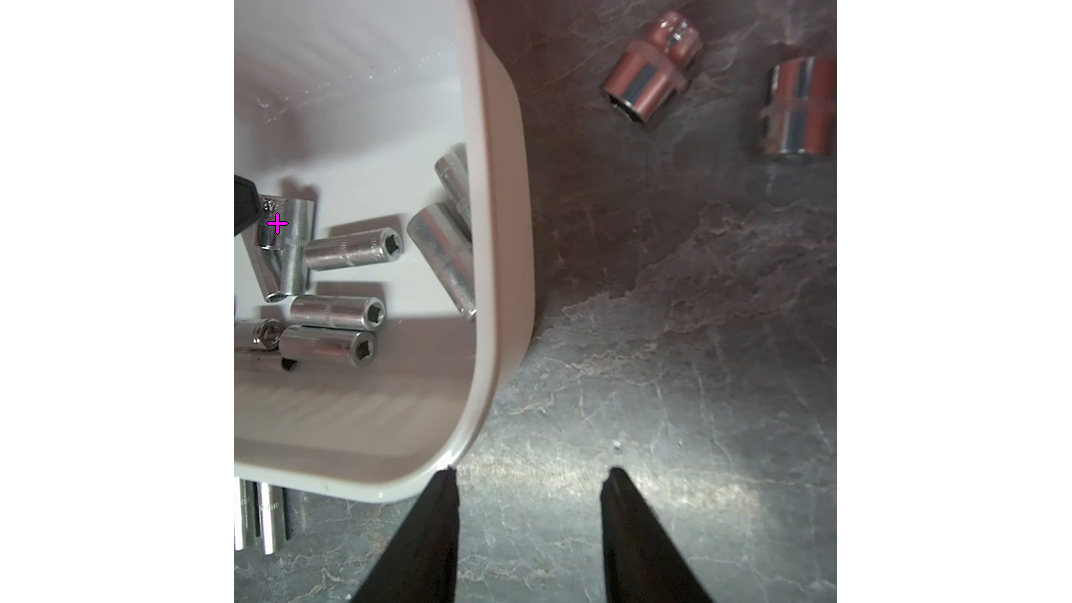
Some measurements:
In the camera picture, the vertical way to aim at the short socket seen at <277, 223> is up.
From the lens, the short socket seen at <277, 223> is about 206 millimeters away.
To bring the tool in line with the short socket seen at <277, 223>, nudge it left.
